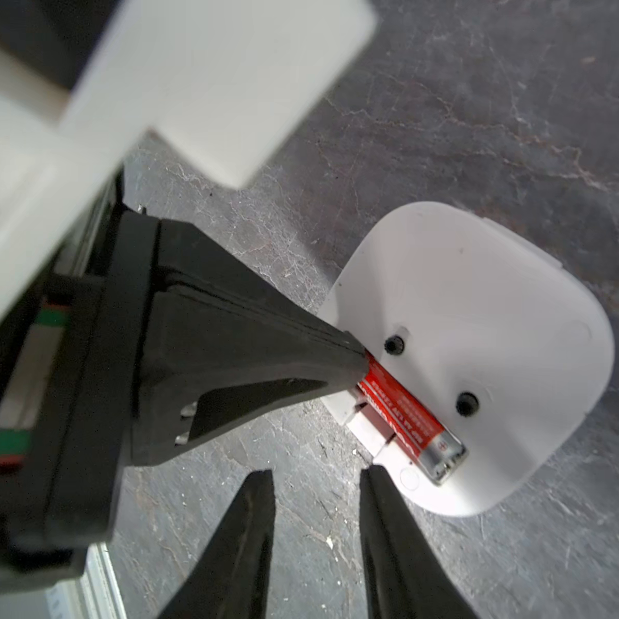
Question: Tell me the gap between the fingertips and the battery at pixel (432,445). Roughly is fine. Answer in a sentence.
Answer: The separation between the fingertips and the battery at pixel (432,445) measures 4 centimeters.

